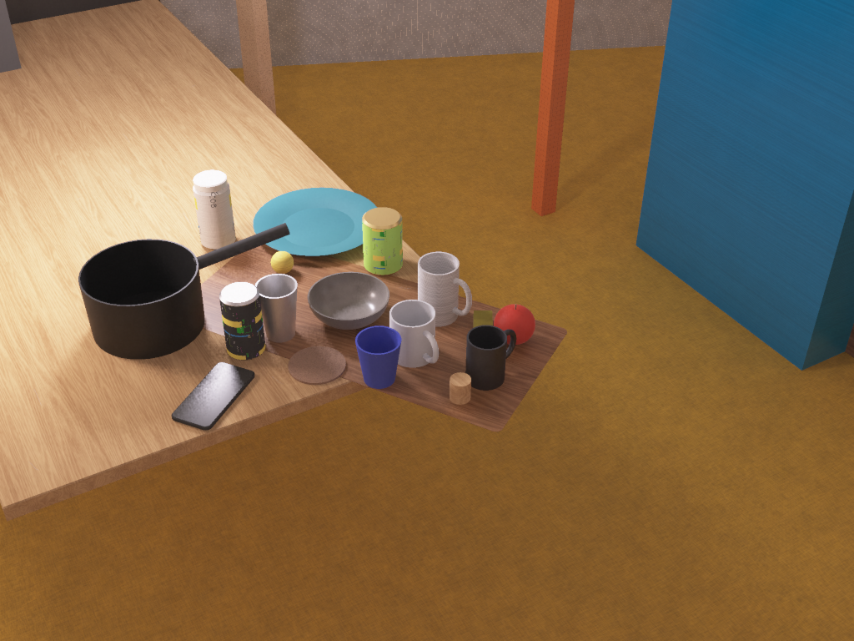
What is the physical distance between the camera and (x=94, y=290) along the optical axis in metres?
1.865

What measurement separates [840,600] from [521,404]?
904 mm

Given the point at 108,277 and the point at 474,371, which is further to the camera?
the point at 108,277

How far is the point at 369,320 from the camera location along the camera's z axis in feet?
6.016

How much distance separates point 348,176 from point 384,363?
2.141m

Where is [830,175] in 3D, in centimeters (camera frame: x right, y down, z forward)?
(99.4, -35.7, 262.2)

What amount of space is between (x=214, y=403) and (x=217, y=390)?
0.106 feet

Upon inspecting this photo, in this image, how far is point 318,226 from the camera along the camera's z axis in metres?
2.130

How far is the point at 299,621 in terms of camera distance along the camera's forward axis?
2.262 meters

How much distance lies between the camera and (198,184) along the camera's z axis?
198.5 centimetres

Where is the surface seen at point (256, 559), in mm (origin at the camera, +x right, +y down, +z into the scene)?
(-384, 538, 2394)

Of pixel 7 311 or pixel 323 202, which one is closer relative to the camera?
pixel 7 311

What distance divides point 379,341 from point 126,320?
0.417 meters

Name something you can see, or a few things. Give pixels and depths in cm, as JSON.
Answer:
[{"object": "mug", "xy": [488, 355], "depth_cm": 170.0}]

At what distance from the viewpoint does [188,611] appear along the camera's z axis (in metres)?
2.281

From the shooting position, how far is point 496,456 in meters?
2.658

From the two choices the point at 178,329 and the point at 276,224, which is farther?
the point at 276,224

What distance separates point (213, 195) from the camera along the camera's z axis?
78.38 inches
